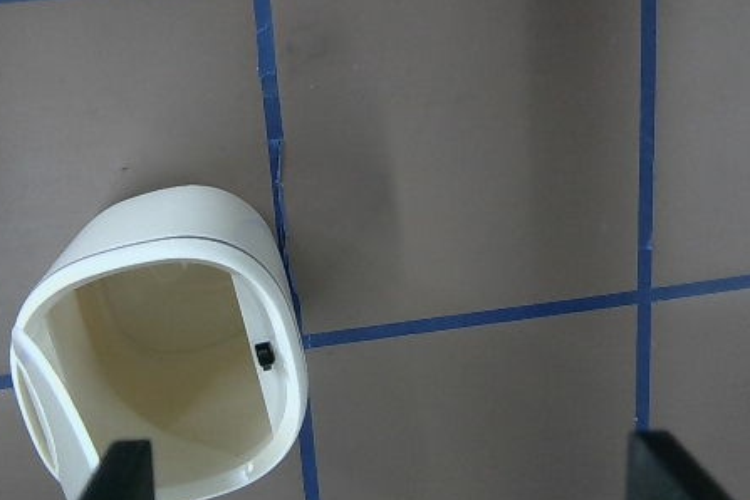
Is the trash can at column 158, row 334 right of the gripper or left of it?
left
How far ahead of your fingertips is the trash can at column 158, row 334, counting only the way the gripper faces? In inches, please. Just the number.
12.6
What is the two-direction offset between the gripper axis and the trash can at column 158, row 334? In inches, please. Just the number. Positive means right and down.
-4.7, 2.9
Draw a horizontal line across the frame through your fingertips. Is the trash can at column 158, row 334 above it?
yes
